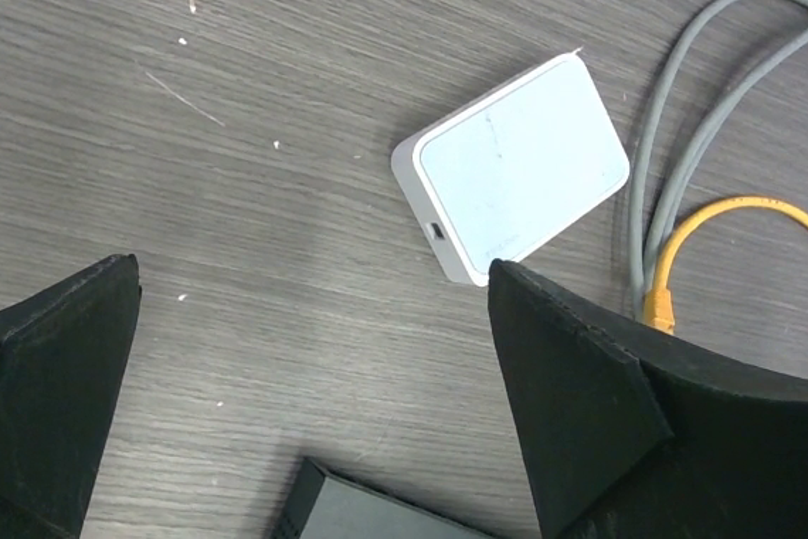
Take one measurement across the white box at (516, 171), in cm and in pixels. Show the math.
Physical span ≈ 7.0 cm
Edge pixels: (476, 101), (553, 236)
Span in pixels = sqrt((553 - 476)^2 + (236 - 101)^2) = 155 px
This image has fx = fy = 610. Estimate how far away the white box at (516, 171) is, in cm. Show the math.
Distance = focal length * physical span / span in pixels = 610 * 7.0 / 155 = 27.5 cm
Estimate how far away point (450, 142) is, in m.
0.258
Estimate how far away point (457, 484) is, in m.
0.278
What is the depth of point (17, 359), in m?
0.091
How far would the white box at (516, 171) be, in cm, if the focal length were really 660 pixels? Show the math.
Distance = focal length * physical span / span in pixels = 660 * 7.0 / 155 = 29.8 cm
